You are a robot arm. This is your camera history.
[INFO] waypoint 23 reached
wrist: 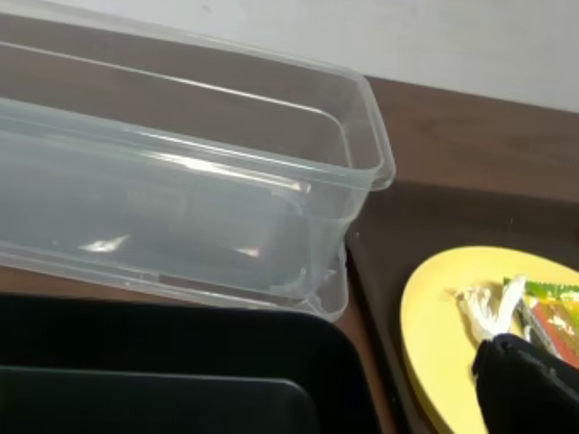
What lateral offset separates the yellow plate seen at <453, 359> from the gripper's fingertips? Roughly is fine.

Right 12 centimetres

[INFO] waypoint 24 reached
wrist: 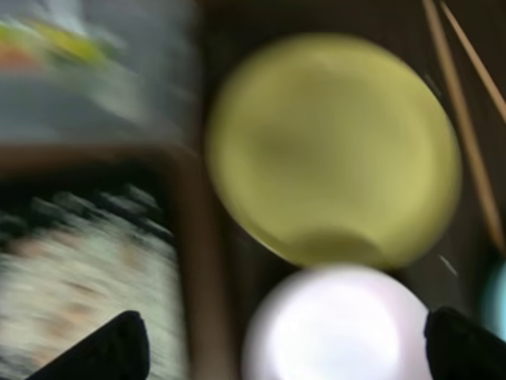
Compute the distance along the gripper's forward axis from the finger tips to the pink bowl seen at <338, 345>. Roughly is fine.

14 centimetres

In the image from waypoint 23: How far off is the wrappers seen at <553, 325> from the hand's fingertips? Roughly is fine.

31 centimetres

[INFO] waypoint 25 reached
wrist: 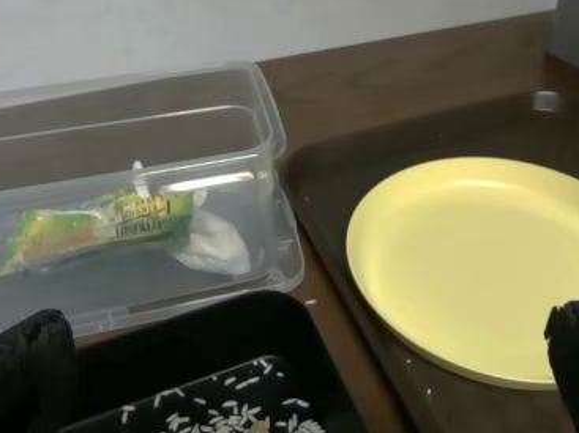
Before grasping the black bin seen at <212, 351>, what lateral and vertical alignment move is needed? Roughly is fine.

Left 5 centimetres, down 13 centimetres

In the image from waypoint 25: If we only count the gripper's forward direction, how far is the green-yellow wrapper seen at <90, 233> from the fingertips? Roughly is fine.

20 centimetres

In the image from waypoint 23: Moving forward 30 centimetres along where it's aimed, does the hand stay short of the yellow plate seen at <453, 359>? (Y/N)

N

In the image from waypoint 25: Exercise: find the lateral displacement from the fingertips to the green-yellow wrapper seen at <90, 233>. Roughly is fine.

Left 14 centimetres

